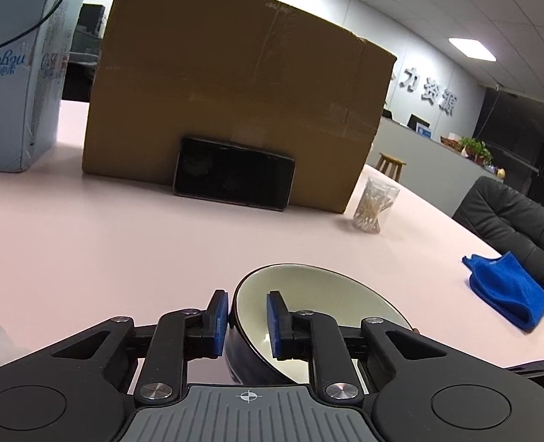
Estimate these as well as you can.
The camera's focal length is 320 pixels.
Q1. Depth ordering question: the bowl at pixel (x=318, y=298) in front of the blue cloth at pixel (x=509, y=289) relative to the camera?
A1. yes

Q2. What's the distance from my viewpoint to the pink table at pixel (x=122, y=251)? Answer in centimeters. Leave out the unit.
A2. 25.9

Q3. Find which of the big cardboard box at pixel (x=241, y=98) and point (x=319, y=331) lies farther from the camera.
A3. big cardboard box at pixel (x=241, y=98)

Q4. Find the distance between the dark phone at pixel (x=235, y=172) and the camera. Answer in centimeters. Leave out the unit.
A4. 43.0

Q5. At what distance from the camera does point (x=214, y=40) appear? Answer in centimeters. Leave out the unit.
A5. 35.5

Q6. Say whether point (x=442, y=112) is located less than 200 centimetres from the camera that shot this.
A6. no

